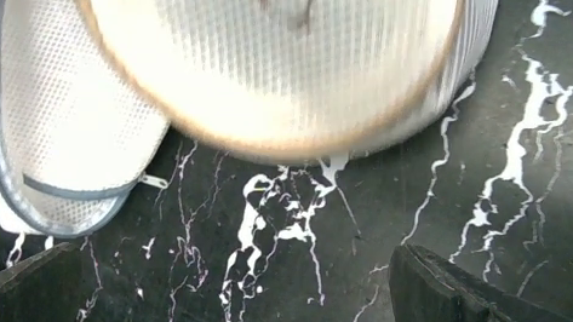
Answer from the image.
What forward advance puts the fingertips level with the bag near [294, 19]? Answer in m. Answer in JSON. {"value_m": 0.109}
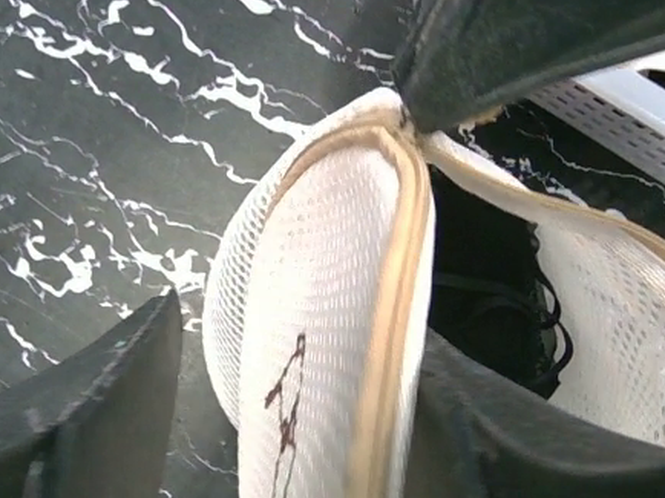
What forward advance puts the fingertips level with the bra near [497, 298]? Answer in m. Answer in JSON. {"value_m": 0.106}
